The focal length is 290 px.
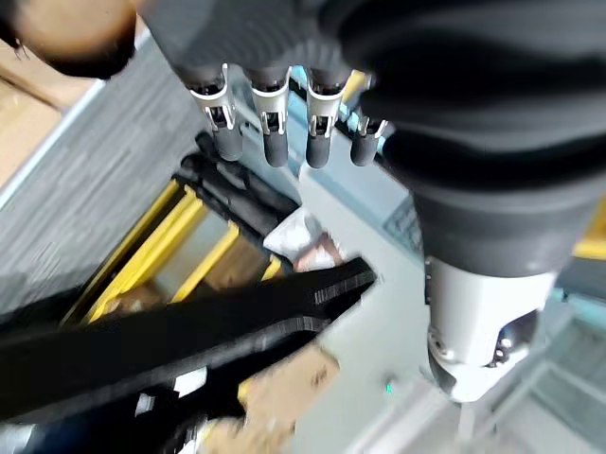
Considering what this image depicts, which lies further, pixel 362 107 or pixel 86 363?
pixel 86 363

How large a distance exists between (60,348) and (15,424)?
35 millimetres

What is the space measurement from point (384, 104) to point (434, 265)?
0.062m

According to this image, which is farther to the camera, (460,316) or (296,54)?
(460,316)

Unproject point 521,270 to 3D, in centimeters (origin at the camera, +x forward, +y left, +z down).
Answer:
(7.6, -5.6, 1.0)

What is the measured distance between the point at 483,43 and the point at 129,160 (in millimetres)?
1658

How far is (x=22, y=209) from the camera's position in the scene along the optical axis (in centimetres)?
103.8

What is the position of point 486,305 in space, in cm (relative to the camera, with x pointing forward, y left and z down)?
(9.4, -5.8, 2.4)

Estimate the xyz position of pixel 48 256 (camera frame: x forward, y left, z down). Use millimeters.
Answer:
(1383, 1282, 111)

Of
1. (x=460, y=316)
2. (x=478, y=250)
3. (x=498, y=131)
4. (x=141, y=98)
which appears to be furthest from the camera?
(x=141, y=98)

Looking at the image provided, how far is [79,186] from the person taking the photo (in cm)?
122.3

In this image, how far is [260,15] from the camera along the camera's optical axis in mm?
65

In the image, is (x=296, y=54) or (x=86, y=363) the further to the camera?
(x=86, y=363)

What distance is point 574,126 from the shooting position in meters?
0.049

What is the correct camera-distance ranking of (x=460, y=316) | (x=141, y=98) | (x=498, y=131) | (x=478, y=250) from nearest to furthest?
(x=498, y=131) → (x=478, y=250) → (x=460, y=316) → (x=141, y=98)

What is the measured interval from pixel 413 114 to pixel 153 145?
169.1 centimetres

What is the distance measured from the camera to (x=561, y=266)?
7.5cm

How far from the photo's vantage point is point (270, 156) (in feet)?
0.635

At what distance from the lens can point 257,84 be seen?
0.414ft

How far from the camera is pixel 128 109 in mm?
1142

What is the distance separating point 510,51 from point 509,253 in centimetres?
4.8

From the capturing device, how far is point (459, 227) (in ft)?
0.260

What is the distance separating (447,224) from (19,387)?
0.194 meters
